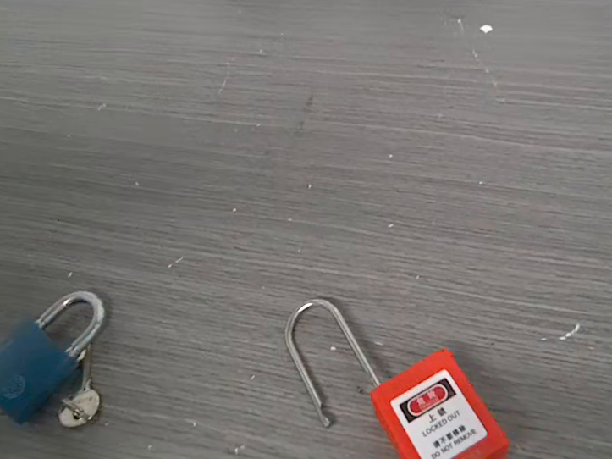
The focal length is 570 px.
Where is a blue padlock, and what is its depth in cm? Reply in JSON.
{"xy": [22, 375], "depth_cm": 26.7}
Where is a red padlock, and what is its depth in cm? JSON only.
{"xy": [439, 423], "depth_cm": 22.7}
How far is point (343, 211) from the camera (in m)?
0.316
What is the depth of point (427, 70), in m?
0.371
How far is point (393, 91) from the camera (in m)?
0.364
